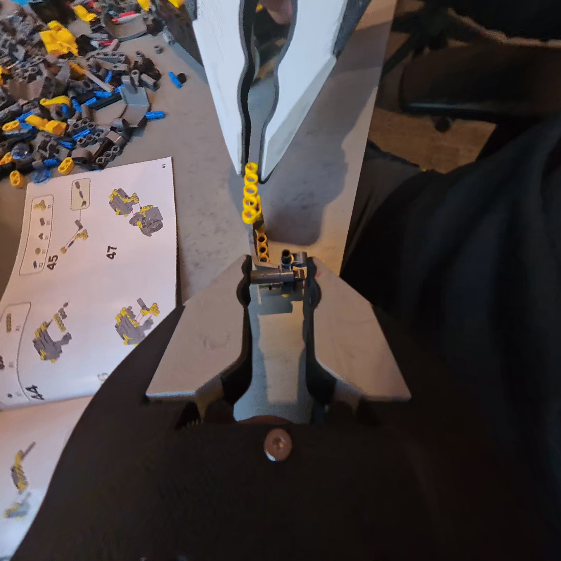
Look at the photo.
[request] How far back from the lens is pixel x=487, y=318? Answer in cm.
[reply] 12 centimetres.
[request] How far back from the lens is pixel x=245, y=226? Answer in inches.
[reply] 7 inches.
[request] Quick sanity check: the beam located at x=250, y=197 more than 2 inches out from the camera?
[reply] Yep.
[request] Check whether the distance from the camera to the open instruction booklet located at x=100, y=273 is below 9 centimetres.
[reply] Nope.
